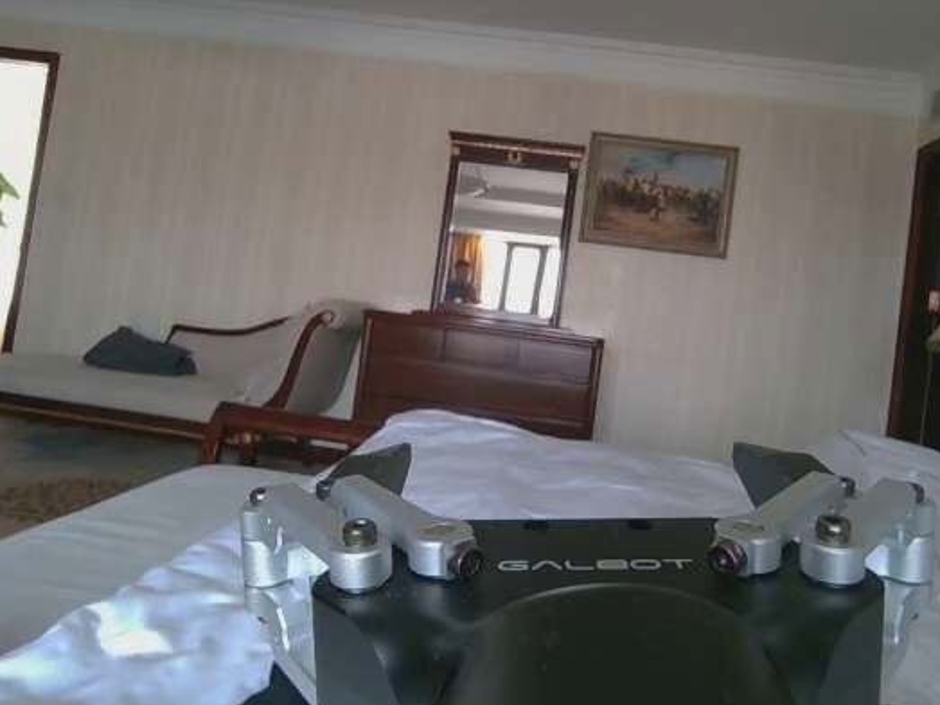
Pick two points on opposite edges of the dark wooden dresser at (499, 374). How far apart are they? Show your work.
Actual size ≈ 109.6 cm
Endpoints: (360, 363), (598, 383)
Size in pixels = √((598 − 360)² + (383 − 363)²) = 239 px
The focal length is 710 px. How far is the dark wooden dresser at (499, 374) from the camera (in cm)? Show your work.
Depth = focal length × actual size ÷ size in pixels = 710 × 109.6 ÷ 239 = 325.6 cm
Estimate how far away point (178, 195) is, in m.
3.78
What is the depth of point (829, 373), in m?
3.57
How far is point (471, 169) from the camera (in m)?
3.67
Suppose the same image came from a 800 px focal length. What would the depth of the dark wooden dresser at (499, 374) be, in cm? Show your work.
Depth = focal length × actual size ÷ size in pixels = 800 × 109.6 ÷ 239 = 366.9 cm
